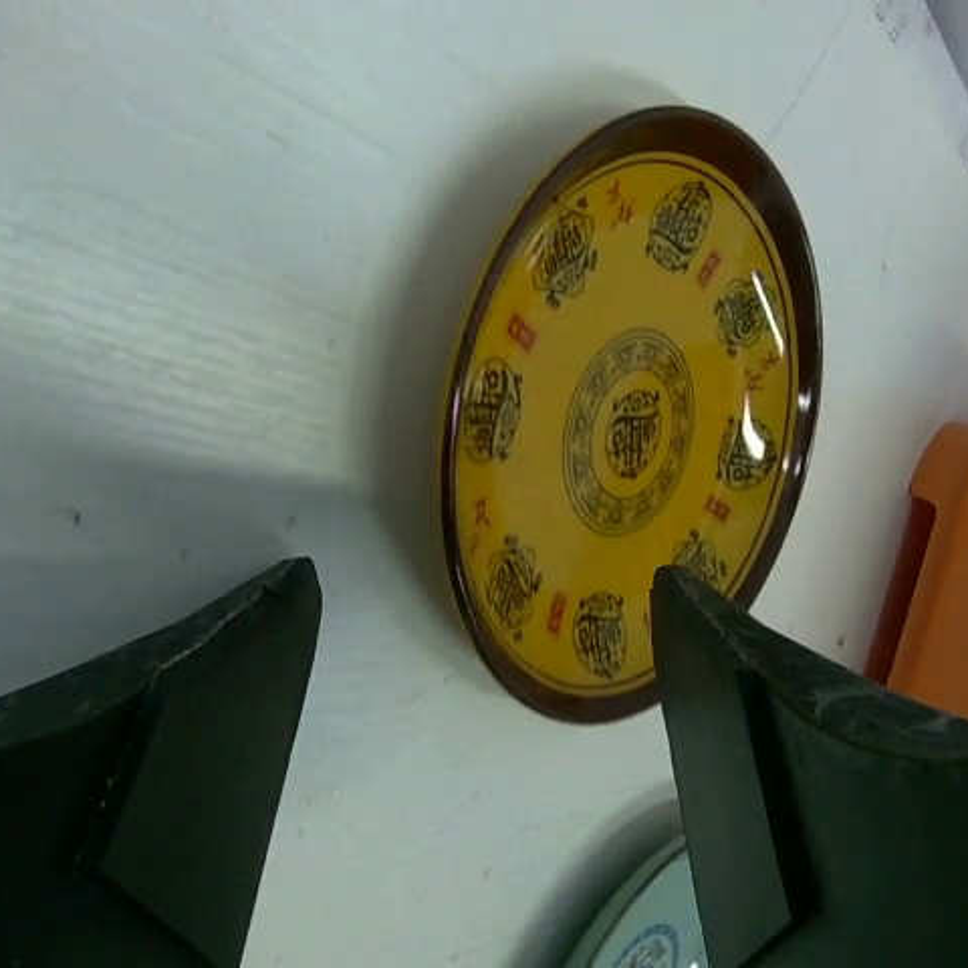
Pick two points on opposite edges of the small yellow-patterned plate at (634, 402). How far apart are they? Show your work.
Real size ≈ 14.6 cm
Edges: (575, 719), (686, 110)
Size in the image = sqrt((686 - 575)^2 + (719 - 110)^2) = 619 px
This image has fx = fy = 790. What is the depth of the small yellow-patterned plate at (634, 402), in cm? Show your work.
Depth = focal length * real size / size in the image = 790 * 14.6 / 619 = 18.6 cm
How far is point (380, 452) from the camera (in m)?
0.159
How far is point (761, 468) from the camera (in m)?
0.248
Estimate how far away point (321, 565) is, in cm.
15.5
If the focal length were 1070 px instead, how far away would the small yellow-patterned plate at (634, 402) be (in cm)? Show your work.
Depth = focal length * real size / size in the image = 1070 * 14.6 / 619 = 25.2 cm
